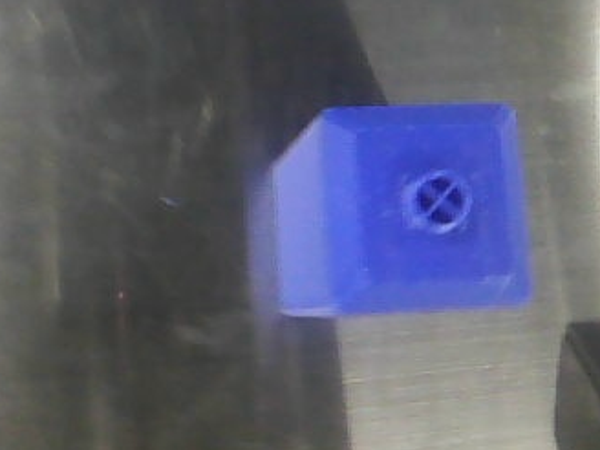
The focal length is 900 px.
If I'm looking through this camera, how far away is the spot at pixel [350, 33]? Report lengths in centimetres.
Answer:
28.0 centimetres.
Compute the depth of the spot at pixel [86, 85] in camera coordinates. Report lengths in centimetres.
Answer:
26.1 centimetres.
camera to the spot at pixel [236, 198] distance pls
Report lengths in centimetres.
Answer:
26.5 centimetres.
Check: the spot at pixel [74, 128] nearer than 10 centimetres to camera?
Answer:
No.
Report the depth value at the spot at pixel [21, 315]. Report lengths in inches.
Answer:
9.7 inches.
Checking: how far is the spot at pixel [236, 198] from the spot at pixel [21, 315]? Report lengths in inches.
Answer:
2.7 inches.
